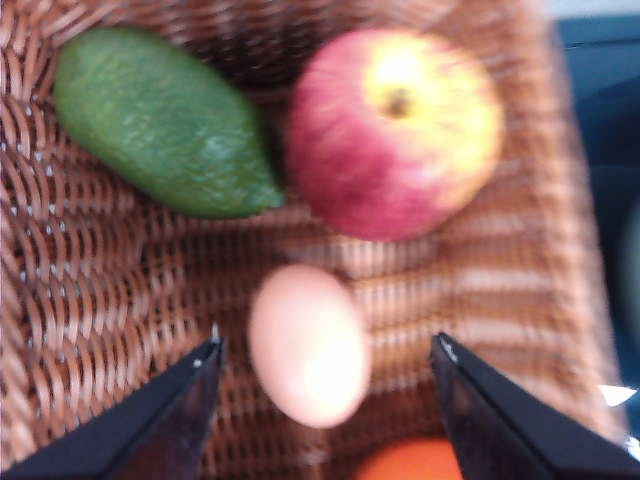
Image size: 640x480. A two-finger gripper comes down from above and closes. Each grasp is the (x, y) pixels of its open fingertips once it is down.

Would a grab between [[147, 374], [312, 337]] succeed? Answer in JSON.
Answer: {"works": false, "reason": "finger_hits_object"}

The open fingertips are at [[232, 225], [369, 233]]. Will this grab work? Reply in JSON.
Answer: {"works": false, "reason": "misses"}

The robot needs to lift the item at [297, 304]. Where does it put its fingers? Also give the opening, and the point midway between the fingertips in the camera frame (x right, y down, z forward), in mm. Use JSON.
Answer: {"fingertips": [[226, 352], [384, 321]], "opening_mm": 65, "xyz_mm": [-10, 40, 185]}

